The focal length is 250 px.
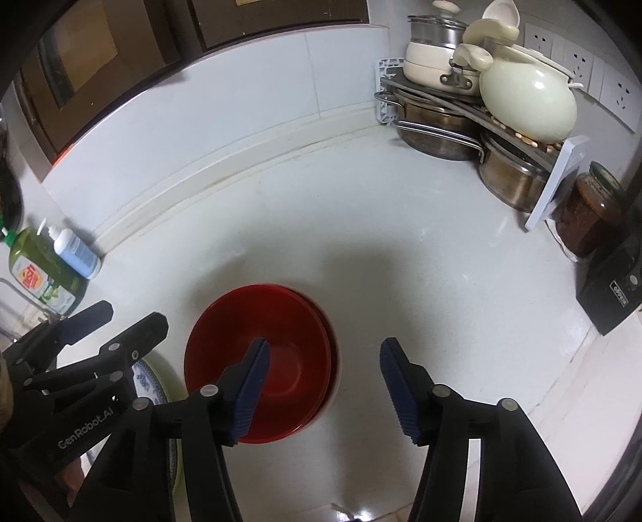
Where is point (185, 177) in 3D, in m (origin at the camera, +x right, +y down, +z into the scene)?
(-0.268, -0.189, 0.392)

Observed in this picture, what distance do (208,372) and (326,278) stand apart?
0.16 metres

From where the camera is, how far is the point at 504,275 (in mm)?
252

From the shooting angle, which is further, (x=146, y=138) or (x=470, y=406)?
(x=146, y=138)

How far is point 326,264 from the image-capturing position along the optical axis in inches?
11.59

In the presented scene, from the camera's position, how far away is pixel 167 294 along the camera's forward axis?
0.30 metres

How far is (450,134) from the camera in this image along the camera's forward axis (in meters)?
0.32

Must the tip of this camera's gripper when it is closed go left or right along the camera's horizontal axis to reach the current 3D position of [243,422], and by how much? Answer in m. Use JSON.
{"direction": "left", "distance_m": 0.029}

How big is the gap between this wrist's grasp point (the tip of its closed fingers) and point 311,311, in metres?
0.04

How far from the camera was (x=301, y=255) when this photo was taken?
30.7 centimetres

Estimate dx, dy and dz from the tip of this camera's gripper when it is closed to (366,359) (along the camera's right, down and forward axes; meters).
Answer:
(0.040, 0.045, 0.101)

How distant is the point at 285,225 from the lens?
0.34 metres

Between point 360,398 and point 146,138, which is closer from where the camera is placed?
point 360,398

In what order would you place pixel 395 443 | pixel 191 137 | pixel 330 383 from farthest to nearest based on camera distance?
pixel 191 137
pixel 395 443
pixel 330 383

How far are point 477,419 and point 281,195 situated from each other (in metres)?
0.38

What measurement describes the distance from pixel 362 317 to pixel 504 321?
16.6 cm

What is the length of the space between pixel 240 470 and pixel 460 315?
0.921 feet

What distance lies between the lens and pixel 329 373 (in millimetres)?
149

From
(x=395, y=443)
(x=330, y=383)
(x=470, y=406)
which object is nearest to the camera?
(x=470, y=406)

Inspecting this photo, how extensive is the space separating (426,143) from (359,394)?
1.371 ft

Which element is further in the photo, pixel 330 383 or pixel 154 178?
pixel 154 178

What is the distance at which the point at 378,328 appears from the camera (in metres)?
0.24

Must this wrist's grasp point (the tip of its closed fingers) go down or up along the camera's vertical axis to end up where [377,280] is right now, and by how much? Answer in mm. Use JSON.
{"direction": "up", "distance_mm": 32}

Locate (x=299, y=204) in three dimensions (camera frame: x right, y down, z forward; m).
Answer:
(-0.039, -0.108, 0.359)

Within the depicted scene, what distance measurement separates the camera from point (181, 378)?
23.9 centimetres

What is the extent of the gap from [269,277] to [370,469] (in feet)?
0.79

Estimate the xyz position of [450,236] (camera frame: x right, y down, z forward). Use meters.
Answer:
(0.165, -0.053, 0.294)
